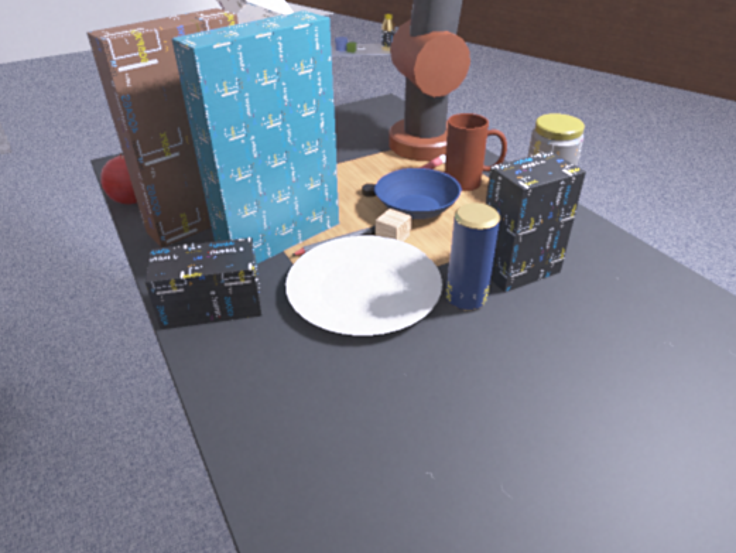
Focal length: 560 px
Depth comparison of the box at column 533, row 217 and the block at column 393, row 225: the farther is the block.
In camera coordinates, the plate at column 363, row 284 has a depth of 757 millimetres.
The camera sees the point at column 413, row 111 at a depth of 1023 millimetres.
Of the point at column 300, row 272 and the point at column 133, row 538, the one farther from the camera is the point at column 133, row 538.
